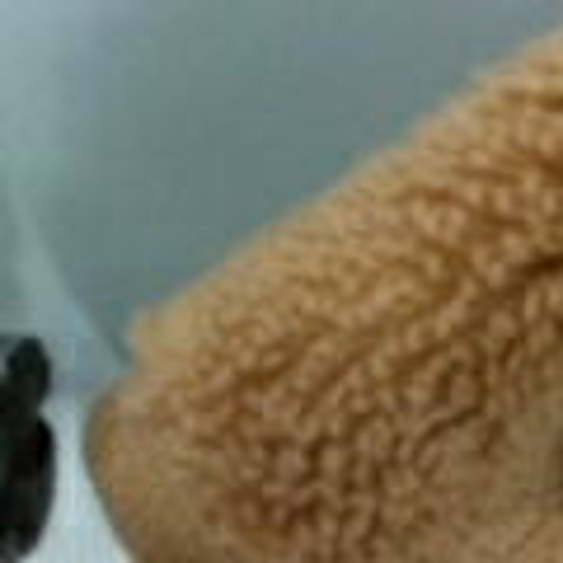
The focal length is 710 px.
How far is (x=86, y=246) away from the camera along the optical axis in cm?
6.5

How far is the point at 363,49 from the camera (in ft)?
0.196

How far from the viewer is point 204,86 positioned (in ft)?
0.198

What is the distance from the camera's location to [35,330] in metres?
0.069

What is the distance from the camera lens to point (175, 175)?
6.3cm

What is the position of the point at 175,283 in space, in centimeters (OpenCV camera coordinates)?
(-1.2, -0.2, 6.6)

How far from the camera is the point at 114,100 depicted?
0.060 meters

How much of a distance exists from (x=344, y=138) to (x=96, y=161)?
0.071 ft

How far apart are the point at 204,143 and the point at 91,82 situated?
0.034ft

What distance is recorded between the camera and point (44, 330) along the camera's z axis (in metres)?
0.068

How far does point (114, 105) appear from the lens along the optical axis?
6.0 centimetres

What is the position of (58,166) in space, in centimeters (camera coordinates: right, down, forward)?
(-2.1, -1.2, 6.2)

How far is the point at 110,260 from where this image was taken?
6.6 cm

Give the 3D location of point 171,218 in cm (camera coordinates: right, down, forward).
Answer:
(-1.2, -0.8, 6.5)
